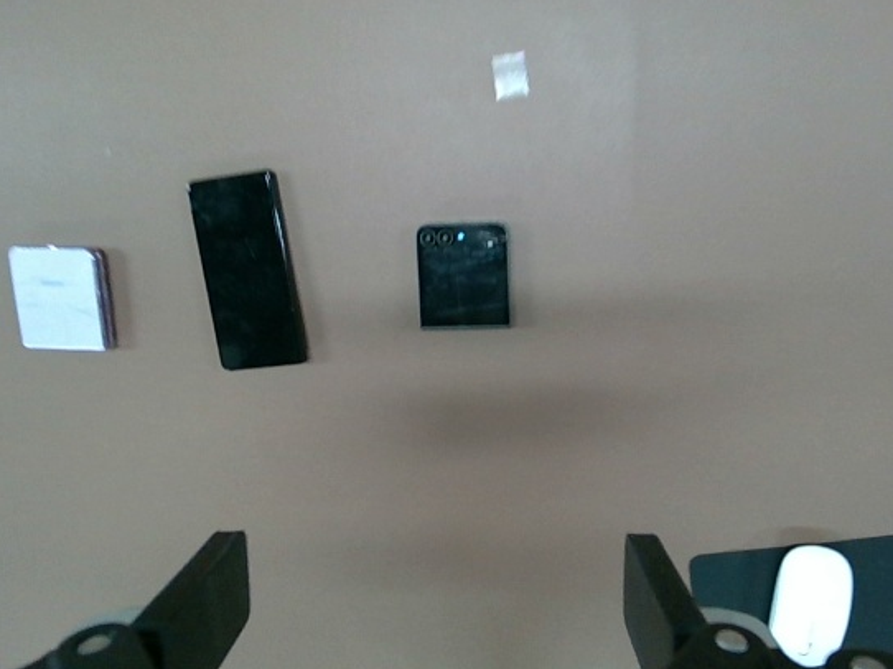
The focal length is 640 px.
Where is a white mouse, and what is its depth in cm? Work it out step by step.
Position in the image: (814, 579)
Edge pixels: (772, 599), (849, 612)
Span in pixels = √((849 - 772)² + (612 - 599)²) = 78 px
True span ≈ 6.0 cm
Depth = focal length · true span / span in pixels = 640 · 6.0 / 78 = 49.2 cm
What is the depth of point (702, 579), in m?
0.539
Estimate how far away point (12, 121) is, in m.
0.509
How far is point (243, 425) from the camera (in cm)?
54.9
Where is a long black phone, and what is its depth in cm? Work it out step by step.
Position in the image: (236, 210)
Edge pixels: (230, 176), (265, 364)
Span in pixels = √((265 - 230)² + (364 - 176)²) = 191 px
True span ≈ 15.4 cm
Depth = focal length · true span / span in pixels = 640 · 15.4 / 191 = 51.6 cm
